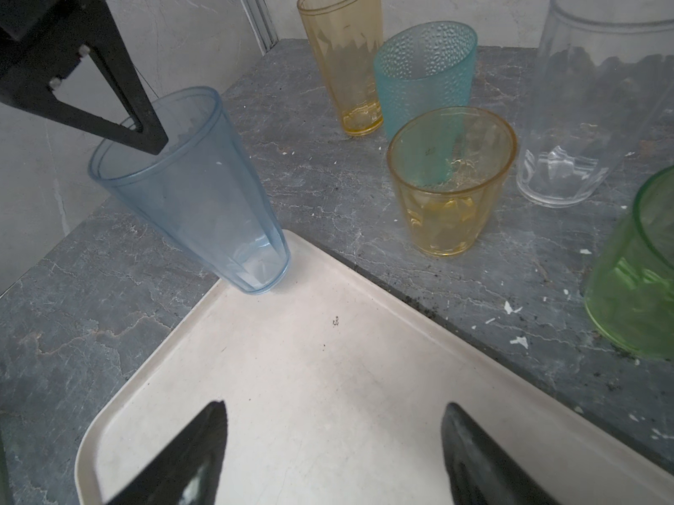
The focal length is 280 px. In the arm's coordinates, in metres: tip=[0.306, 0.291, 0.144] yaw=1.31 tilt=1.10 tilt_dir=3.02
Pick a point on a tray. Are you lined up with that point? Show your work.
Tray: pixel (335, 374)
Spot straight below the gripper: (379, 441)
Offset right in the image ~ -0.031 m
Offset up in the image ~ 0.043 m
Image right, in the arm's axes = (cos(yaw), sin(yaw)) = (cos(1.31), sin(1.31)) = (0.258, 0.966)
Image up, in the arm's axes = (-sin(yaw), cos(yaw)) = (-0.966, 0.258)
Move = offset right * image right + offset up * image up = -0.031 * (0.258, 0.966) + 0.043 * (-0.966, 0.258) = (-0.050, -0.019) m
Target = tip + move = (0.306, 0.291) + (-0.050, -0.019) = (0.256, 0.272) m
Distance to move = sqrt((-0.050)**2 + (-0.019)**2) = 0.053 m
Lined up (within 0.02 m)? 0.053 >= 0.02, so no
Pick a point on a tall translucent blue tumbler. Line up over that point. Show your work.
Tall translucent blue tumbler: pixel (195, 190)
Spot straight below the gripper: (379, 441)
Offset right in the image ~ -0.071 m
Offset up in the image ~ 0.103 m
Image right, in the arm's axes = (cos(yaw), sin(yaw)) = (cos(1.31), sin(1.31)) = (0.258, 0.966)
Image up, in the arm's axes = (-sin(yaw), cos(yaw)) = (-0.966, 0.258)
Move = offset right * image right + offset up * image up = -0.071 * (0.258, 0.966) + 0.103 * (-0.966, 0.258) = (-0.118, -0.042) m
Target = tip + move = (0.306, 0.291) + (-0.118, -0.042) = (0.188, 0.249) m
Distance to move = sqrt((-0.118)**2 + (-0.042)**2) = 0.125 m
Lined up already (within 0.02 m)? 0.125 >= 0.02, so no
